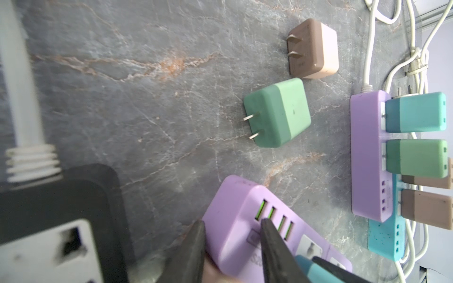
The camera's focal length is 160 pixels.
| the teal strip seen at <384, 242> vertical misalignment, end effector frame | Down: 14.8 centimetres |
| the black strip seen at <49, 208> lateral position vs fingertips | Left: 5.8 centimetres |
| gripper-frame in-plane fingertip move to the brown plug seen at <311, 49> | Right: 7.3 centimetres and up: 9.1 centimetres |
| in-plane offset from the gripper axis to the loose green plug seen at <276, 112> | Right: 3.4 centimetres and up: 5.3 centimetres |
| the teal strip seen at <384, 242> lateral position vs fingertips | Right: 23.3 centimetres |
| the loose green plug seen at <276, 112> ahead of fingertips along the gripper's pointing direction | 4.5 centimetres |
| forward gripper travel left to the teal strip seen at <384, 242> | 8.3 centimetres |
